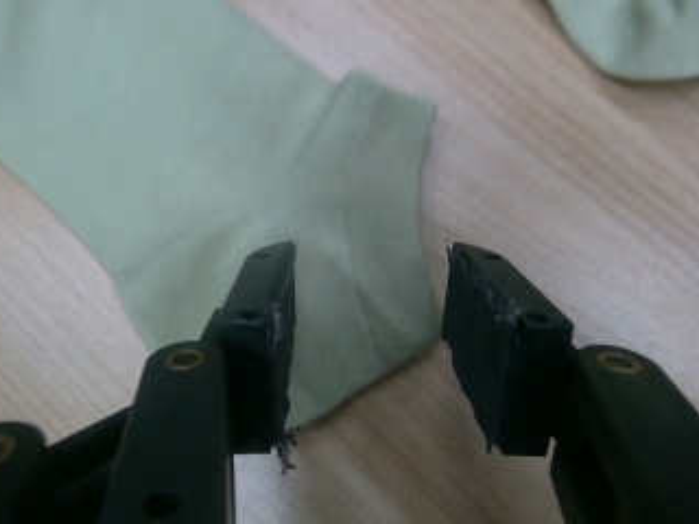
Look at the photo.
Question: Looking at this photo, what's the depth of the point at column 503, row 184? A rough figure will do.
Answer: Approximately 5 inches.

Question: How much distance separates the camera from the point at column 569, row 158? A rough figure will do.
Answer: Approximately 5 inches.

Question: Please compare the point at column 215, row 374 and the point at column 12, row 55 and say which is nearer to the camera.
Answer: The point at column 215, row 374.

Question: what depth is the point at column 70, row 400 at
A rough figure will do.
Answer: Approximately 5 inches.

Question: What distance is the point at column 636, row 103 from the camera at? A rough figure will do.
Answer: Approximately 5 inches.

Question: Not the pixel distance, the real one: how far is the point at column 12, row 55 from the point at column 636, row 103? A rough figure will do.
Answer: Approximately 7 inches.

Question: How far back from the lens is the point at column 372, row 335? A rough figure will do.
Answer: Approximately 4 inches.

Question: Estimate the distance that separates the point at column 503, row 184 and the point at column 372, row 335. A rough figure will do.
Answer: Approximately 2 inches.

